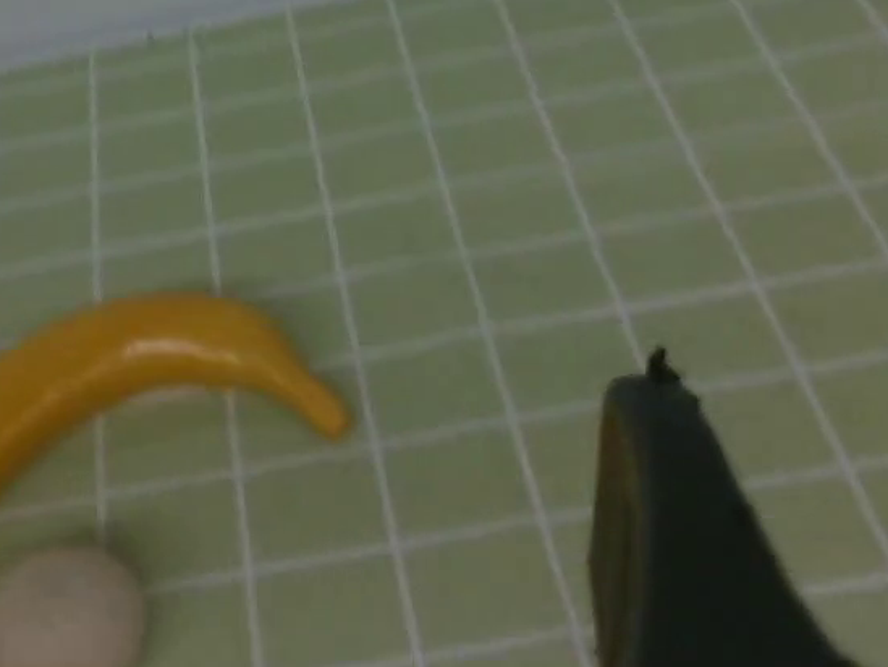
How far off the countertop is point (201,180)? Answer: 0.000 m
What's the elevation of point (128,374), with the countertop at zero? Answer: 0.016 m
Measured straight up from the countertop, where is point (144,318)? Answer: 0.027 m
